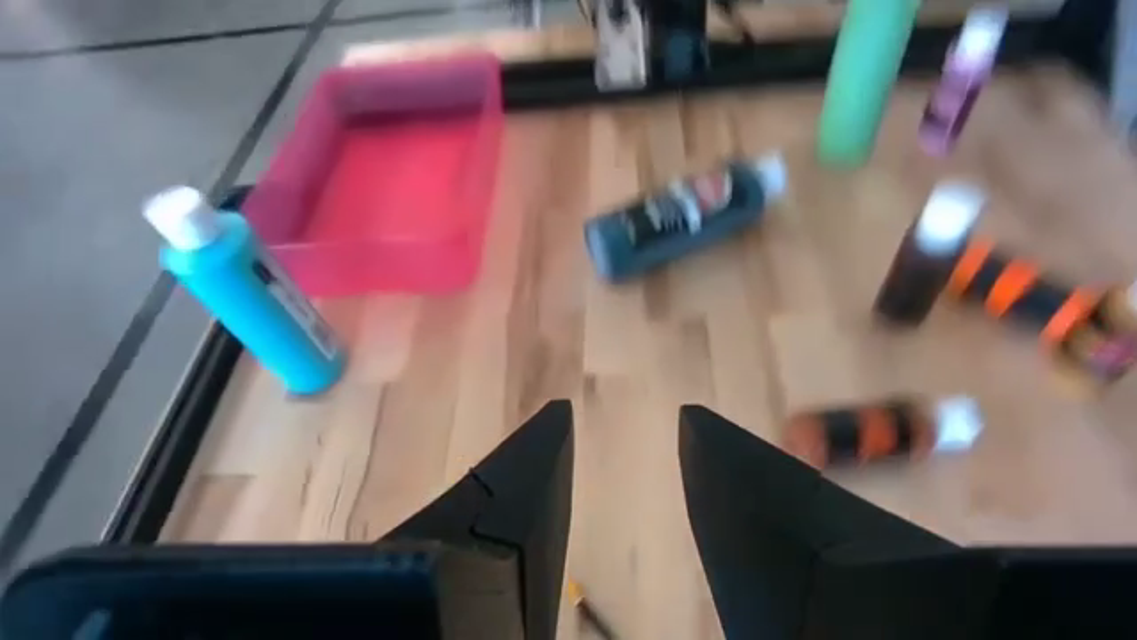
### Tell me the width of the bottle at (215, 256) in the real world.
Approximately 4.6 cm.

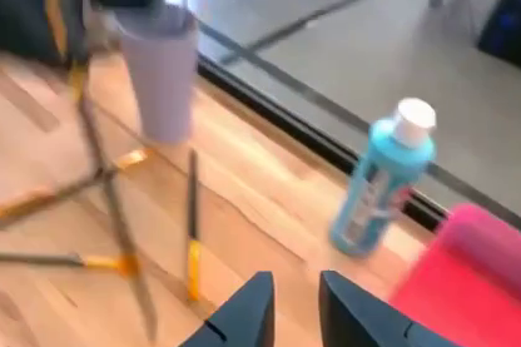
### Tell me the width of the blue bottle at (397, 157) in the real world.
Approximately 4.5 cm.

